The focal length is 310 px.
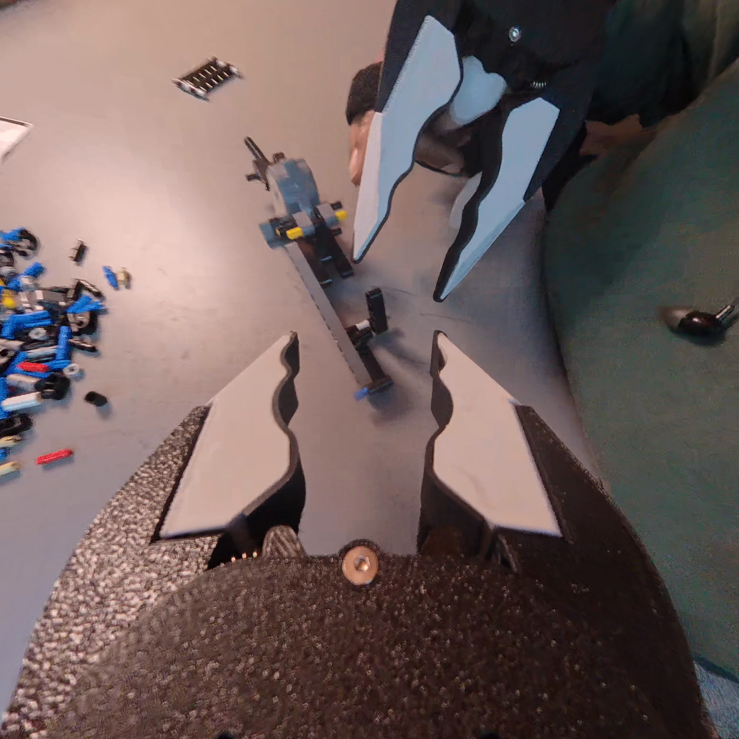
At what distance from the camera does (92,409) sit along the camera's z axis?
0.183 metres

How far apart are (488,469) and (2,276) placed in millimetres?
319

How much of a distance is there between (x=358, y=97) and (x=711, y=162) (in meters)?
0.190

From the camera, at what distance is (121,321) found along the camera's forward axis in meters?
0.206

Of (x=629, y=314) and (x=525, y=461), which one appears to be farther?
(x=629, y=314)

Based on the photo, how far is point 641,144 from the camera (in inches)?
8.63

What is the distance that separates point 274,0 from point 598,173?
17.61 inches

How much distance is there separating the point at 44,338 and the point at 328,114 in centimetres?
30.0

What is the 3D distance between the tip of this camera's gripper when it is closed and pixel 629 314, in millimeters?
151

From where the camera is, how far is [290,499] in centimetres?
7.1

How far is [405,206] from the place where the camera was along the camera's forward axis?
259 millimetres

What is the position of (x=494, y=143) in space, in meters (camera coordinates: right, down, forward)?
(0.062, -0.112, 0.154)

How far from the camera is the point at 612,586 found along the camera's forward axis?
0.053m

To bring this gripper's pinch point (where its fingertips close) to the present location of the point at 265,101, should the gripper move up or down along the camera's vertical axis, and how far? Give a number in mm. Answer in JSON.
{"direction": "up", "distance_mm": 249}

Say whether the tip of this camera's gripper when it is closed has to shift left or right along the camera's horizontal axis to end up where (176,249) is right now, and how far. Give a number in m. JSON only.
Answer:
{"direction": "left", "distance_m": 0.144}

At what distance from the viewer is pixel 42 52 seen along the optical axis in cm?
31.8

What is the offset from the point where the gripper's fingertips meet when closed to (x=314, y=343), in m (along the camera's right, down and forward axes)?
(-0.037, -0.003, 0.054)

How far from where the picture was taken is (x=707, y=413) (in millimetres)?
145

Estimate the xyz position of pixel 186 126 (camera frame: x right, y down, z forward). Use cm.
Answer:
(-16.8, -22.4, 28.5)

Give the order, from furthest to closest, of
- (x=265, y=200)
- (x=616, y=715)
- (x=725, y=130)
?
(x=265, y=200) → (x=725, y=130) → (x=616, y=715)

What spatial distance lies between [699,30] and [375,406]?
37.0cm

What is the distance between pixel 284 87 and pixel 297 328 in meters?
0.281

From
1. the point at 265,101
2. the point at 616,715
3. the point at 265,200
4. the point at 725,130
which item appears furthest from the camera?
the point at 265,101

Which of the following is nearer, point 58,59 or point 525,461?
point 525,461

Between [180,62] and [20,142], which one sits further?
[180,62]

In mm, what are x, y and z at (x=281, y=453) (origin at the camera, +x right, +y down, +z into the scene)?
(-22, 21, 77)

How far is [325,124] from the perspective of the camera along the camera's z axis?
295 mm
